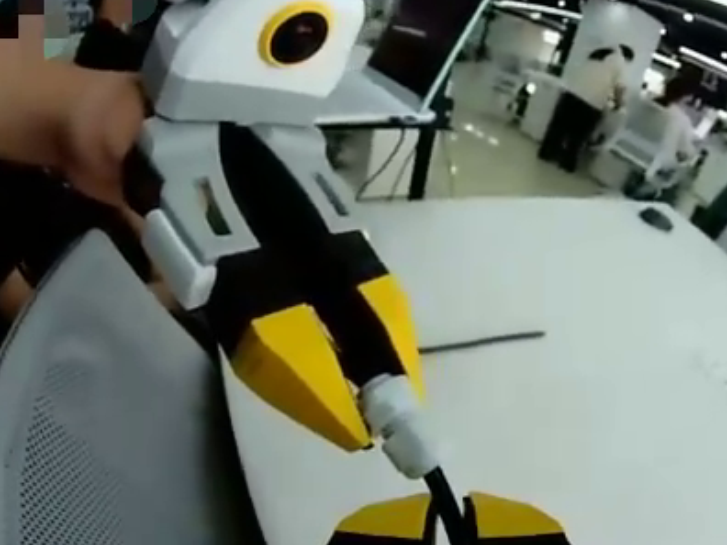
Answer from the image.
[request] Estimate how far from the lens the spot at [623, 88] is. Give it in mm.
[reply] 2562mm, roughly.
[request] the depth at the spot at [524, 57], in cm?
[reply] Estimated at 445.9cm.
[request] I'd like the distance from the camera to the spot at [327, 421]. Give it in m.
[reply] That's 0.108m.
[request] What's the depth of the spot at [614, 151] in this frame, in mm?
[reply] 2489mm, roughly.
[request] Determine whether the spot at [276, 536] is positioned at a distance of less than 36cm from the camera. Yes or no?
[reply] yes
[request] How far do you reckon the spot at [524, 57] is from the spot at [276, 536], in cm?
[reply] 573.0cm or so.
